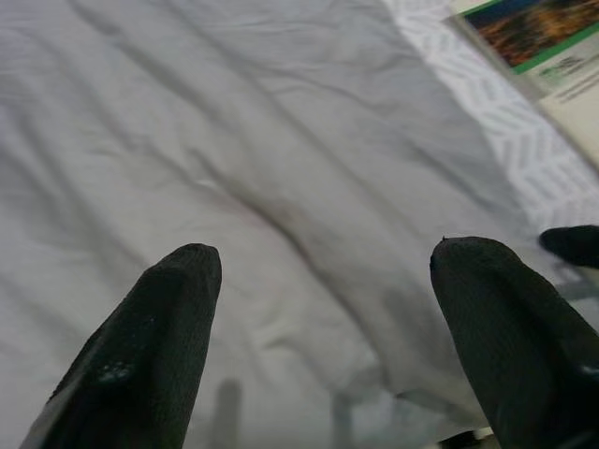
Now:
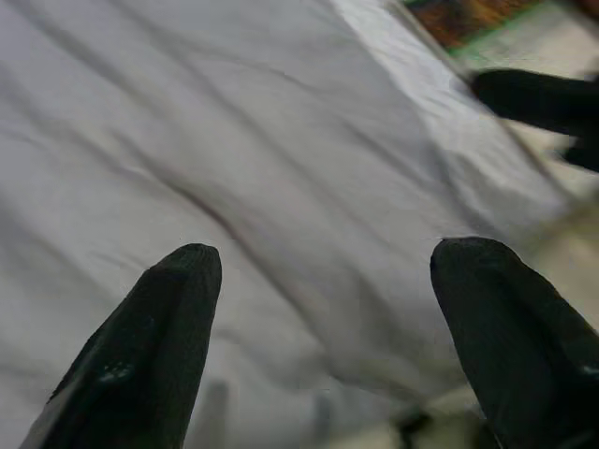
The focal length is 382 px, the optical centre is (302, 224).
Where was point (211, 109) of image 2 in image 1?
[277, 127]
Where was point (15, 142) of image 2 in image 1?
[103, 157]
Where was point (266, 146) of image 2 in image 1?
[329, 162]
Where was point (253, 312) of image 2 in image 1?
[314, 323]
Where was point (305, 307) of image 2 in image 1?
[364, 320]
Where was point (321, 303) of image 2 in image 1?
[380, 317]
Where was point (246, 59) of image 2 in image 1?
[310, 78]
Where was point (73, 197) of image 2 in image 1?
[152, 208]
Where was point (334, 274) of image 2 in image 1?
[394, 290]
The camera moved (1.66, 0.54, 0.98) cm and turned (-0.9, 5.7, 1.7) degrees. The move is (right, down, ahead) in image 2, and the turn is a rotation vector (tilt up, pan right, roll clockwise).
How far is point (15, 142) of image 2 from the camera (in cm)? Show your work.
Same point in image 1: (103, 157)
Lens distortion: small
Without the rotation = (103, 157) rotated by (0.9, -5.7, -1.7) degrees = (49, 153)
Disparity in x = 49 − 15 = 34 px
Pixels from centre = 49 − 302 = -253 px
Depth = (focal length × move right − pixels from centre × move ahead) / disparity = (382 × 1.66 − (-253) × 0.98) / 34 = (634.12 − (-247.94)) / 34 = 882.06 / 34 = 25.9 cm
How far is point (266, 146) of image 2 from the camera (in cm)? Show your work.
Same point in image 1: (329, 162)
Lens distortion: small
Without the rotation = (329, 162) rotated by (0.9, -5.7, -1.7) degrees = (289, 156)
Disparity in x = 289 − 266 = 23 px
Pixels from centre = 289 − 302 = -13 px
Depth = (focal length × move right − pixels from centre × move ahead) / disparity = (382 × 1.66 − (-13) × 0.98) / 23 = (634.12 − (-12.74)) / 23 = 646.86 / 23 = 28.1 cm
